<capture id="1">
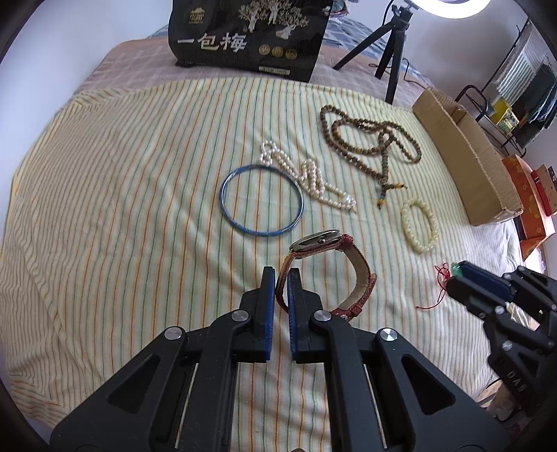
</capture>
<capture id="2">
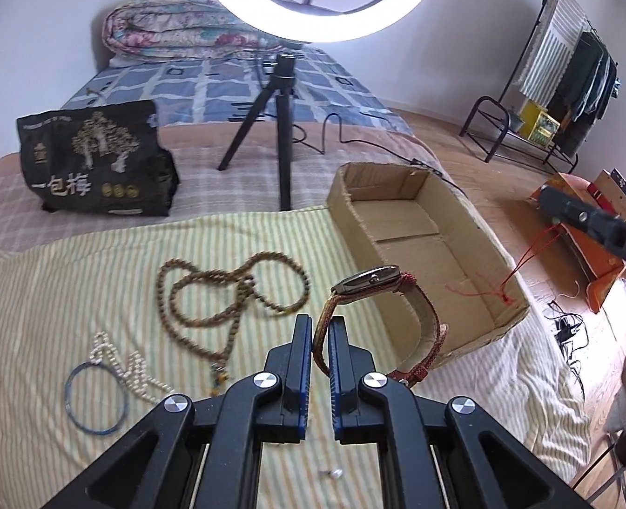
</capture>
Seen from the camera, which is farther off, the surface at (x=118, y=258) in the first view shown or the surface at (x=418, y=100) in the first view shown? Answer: surface at (x=418, y=100) in the first view shown
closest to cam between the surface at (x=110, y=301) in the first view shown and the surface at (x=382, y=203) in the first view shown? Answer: surface at (x=110, y=301) in the first view shown
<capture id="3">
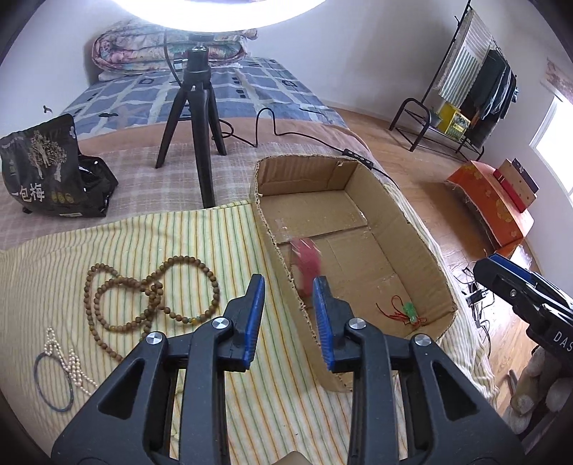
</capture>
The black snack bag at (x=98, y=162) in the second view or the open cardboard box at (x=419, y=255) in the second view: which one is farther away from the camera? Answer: open cardboard box
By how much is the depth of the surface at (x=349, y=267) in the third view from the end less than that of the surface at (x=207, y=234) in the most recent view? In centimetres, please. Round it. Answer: 8
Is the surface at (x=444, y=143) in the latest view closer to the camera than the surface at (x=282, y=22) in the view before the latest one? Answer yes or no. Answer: no
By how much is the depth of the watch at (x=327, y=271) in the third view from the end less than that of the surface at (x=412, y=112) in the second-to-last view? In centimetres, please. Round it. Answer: 161
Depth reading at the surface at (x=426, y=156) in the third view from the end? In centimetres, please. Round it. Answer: 26
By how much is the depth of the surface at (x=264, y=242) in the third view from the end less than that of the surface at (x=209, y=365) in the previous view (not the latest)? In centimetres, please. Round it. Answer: 7
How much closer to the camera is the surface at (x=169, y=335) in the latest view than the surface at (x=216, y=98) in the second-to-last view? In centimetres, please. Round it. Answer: 43
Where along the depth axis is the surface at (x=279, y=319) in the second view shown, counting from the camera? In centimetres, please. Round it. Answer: 27
